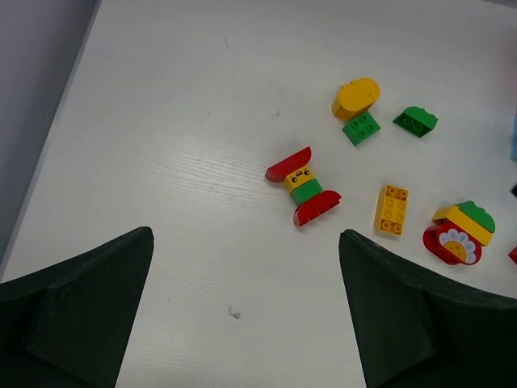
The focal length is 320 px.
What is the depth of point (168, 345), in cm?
37.2
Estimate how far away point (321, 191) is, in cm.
39.5
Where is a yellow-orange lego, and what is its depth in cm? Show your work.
Pixel: (392, 204)
Edge pixels: (387, 232), (395, 186)
Apparent size = sqrt((395 - 387)^2 + (232 - 186)^2) = 47 px
Physical size ≈ 6.1 cm
Depth = focal length * physical size / apparent size = 320 * 6.1 / 47 = 41.5 cm
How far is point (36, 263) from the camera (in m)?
0.380
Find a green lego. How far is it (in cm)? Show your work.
Pixel: (363, 125)
Edge pixels: (348, 137), (373, 119)
Apparent size = sqrt((373 - 348)^2 + (137 - 119)^2) = 31 px
Physical size ≈ 4.4 cm
Depth = focal length * physical size / apparent size = 320 * 4.4 / 31 = 45.4 cm
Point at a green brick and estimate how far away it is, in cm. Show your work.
Pixel: (309, 189)
Edge pixels: (293, 199), (318, 184)
Apparent size = sqrt((318 - 293)^2 + (199 - 184)^2) = 29 px
Physical size ≈ 3.6 cm
Depth = focal length * physical size / apparent size = 320 * 3.6 / 29 = 39.7 cm
